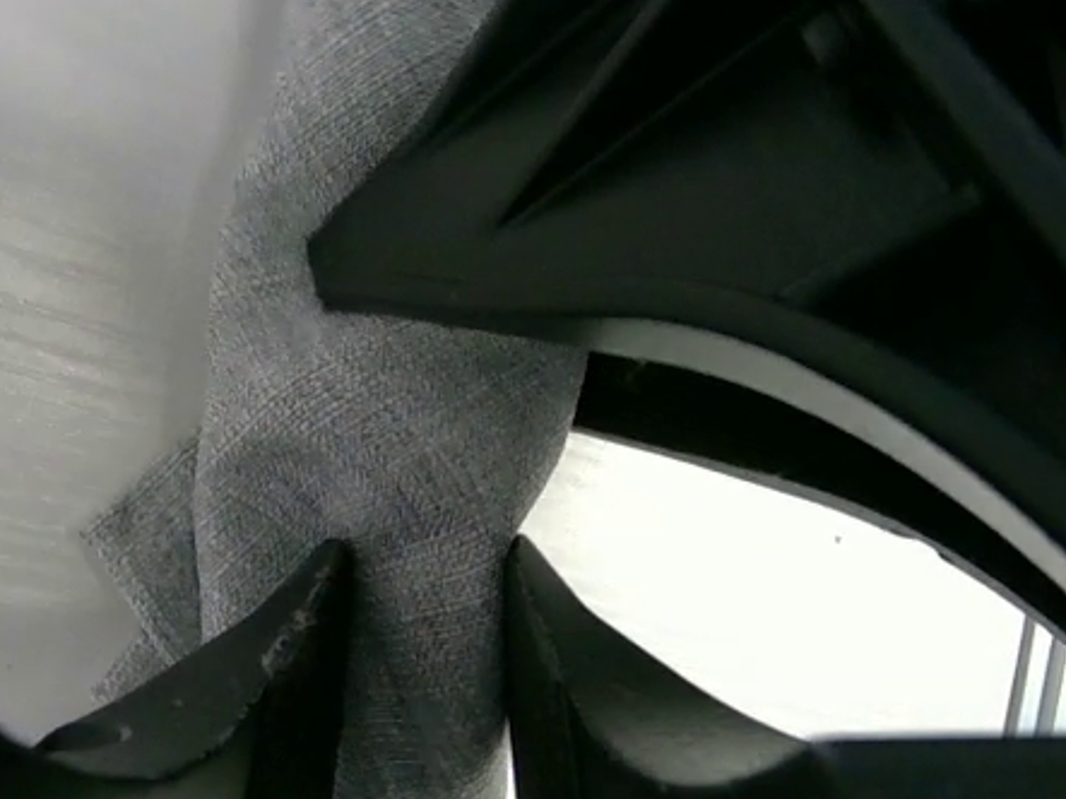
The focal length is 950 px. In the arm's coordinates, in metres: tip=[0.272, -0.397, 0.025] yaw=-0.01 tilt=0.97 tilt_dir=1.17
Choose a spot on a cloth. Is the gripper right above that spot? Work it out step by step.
Cloth: at (403, 439)
Where the gripper would land: (414, 555)
Error right in the picture ≈ -0.007 m
Error up in the picture ≈ 0.019 m
Picture right, in the arm's axes = (cos(yaw), sin(yaw)) = (cos(-0.01), sin(-0.01)) = (1.000, -0.010)
Picture up, in the arm's axes = (-sin(yaw), cos(yaw)) = (0.010, 1.000)
Move = error right × picture right + error up × picture up = -0.007 × (1.000, -0.010) + 0.019 × (0.010, 1.000) = (-0.007, 0.019) m
Target = tip + move = (0.272, -0.397) + (-0.007, 0.019) = (0.265, -0.378) m
Length of the move = √((-0.007)² + 0.019²) = 0.02025 m
Lined up (within 0.02 m)? 0.02025 ≥ 0.02, so no
